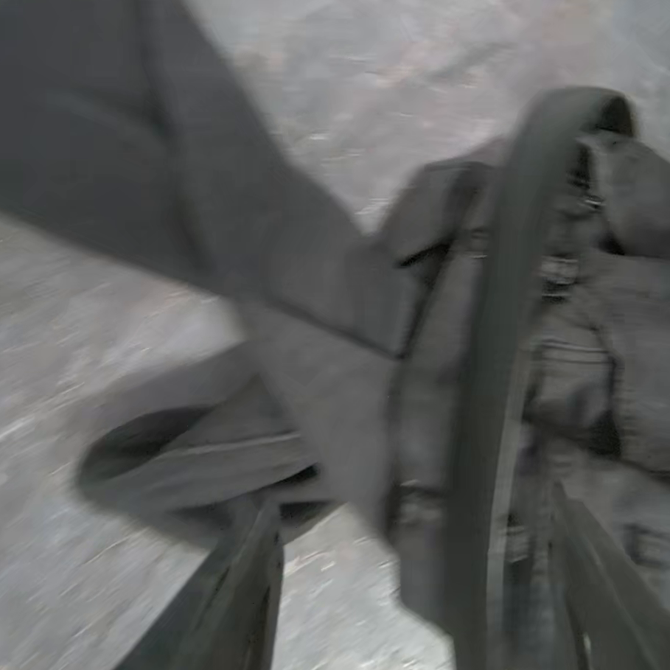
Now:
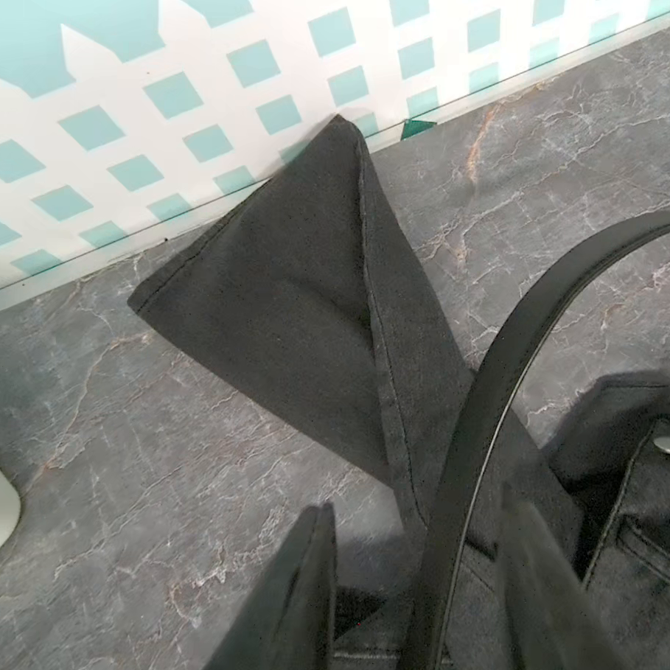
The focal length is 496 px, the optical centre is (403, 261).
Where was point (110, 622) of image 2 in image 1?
out of view
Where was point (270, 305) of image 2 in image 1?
[41, 126]
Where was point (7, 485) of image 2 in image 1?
out of view
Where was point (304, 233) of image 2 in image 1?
[74, 36]
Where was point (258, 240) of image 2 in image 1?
[10, 47]
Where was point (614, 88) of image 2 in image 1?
out of view
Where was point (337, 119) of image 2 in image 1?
out of view
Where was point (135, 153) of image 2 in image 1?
out of view
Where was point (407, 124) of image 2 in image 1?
out of view
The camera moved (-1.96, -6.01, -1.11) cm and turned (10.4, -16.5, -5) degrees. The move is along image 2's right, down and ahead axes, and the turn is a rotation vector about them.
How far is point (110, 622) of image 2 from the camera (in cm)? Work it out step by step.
Match in image 1: out of view, so can't triangulate
Depth ~ 29.8 cm
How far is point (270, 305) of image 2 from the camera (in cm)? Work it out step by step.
Match in image 1: (41, 126)
Lens distortion: small, but non-square pixels can throw off triangulation
Depth ~ 36.0 cm
